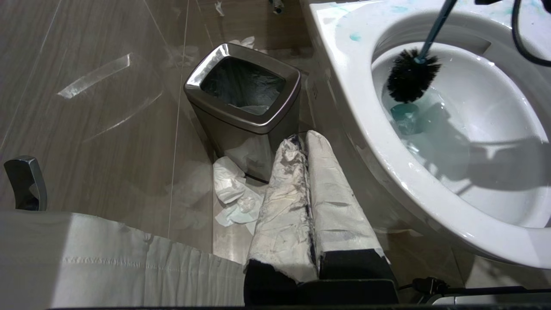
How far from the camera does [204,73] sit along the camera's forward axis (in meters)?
0.626

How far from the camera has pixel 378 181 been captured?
0.390 meters

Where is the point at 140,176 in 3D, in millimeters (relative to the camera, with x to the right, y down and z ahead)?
(-189, 27, 385)

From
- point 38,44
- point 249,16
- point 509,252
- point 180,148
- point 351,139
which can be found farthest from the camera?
point 249,16

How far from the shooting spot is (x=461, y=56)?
1.799 ft

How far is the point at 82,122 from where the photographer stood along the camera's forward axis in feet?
0.926

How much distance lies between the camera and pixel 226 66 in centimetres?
67.0

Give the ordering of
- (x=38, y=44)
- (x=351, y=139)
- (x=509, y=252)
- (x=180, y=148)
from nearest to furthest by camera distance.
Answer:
(x=38, y=44), (x=509, y=252), (x=351, y=139), (x=180, y=148)

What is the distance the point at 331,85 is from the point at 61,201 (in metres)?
0.391

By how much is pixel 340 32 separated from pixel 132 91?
1.150 ft

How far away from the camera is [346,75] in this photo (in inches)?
17.51

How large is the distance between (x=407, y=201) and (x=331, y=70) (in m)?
0.237

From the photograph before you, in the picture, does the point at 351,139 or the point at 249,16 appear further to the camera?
the point at 249,16

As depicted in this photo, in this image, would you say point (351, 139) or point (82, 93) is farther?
point (351, 139)

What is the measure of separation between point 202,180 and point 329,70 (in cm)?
41.0

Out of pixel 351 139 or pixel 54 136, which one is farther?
pixel 351 139

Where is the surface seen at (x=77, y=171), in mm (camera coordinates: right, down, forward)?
(-191, 14, 265)

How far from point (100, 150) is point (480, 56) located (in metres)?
0.655

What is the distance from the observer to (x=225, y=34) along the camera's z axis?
1012mm

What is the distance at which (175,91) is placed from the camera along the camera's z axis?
586 millimetres

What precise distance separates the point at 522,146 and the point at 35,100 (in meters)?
0.666

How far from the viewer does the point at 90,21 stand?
1.040ft

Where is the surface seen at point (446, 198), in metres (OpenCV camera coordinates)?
(0.211, 0.053, 0.350)
